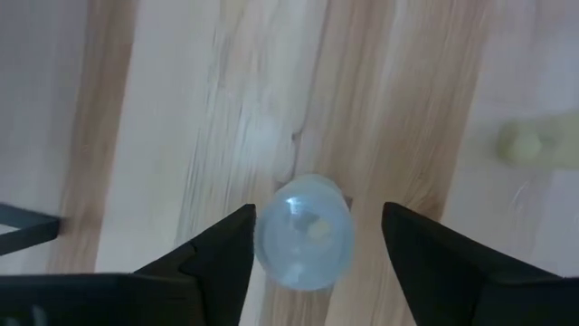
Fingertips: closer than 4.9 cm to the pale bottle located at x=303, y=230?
Yes.
